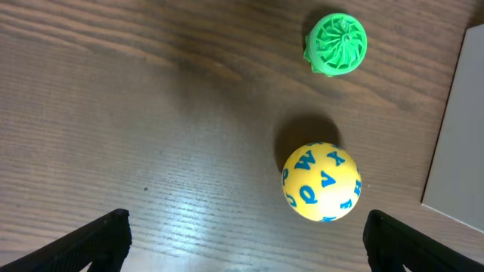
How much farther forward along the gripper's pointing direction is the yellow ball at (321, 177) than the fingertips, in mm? 79 millimetres
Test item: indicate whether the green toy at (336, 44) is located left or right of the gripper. Right
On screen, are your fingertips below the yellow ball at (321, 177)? Yes
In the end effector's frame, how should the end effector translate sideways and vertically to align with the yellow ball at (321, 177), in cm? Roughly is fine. 6 centimetres to the right and 4 centimetres down
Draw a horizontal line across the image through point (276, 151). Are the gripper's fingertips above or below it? Below
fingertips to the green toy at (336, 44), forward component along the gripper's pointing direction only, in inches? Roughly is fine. 6 inches
